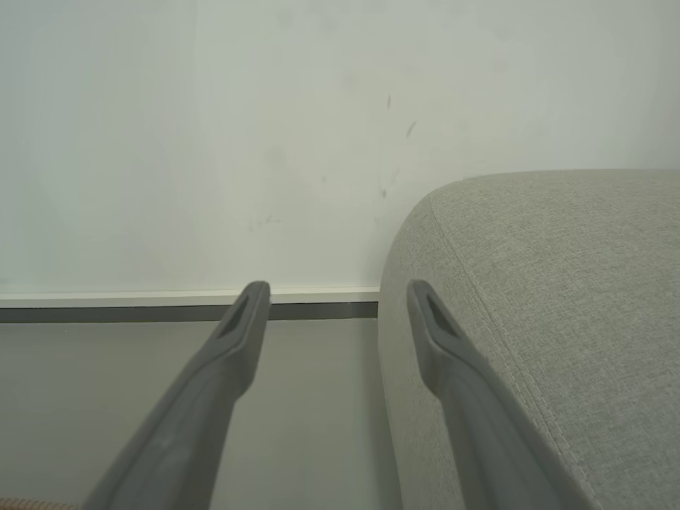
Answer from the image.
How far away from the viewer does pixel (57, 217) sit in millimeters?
525 mm
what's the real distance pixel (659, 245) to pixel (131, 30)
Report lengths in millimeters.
548 mm
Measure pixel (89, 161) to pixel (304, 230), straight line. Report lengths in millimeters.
309 mm
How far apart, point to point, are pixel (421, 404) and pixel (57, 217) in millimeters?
590 mm
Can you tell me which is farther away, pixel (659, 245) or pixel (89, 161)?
Pixel (89, 161)
